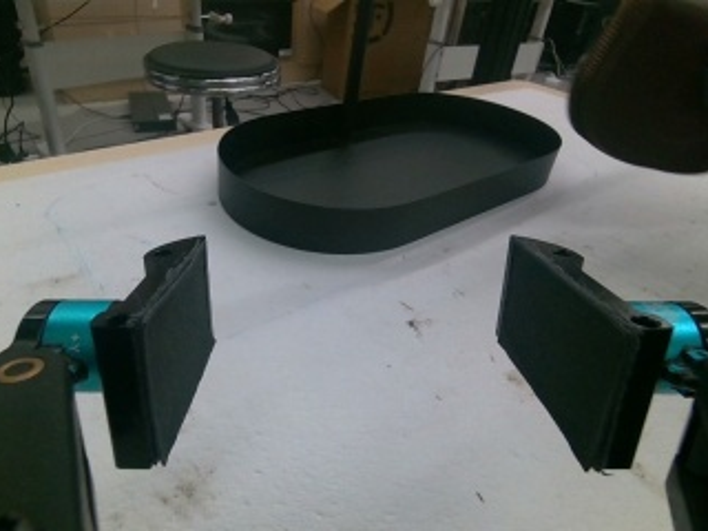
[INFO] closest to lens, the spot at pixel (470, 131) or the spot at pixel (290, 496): The spot at pixel (290, 496)
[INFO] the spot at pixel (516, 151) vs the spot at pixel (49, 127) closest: The spot at pixel (516, 151)
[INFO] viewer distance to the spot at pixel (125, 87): 87 in
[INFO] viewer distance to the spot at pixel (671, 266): 12 in
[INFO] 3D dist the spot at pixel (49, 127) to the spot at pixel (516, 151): 63 in
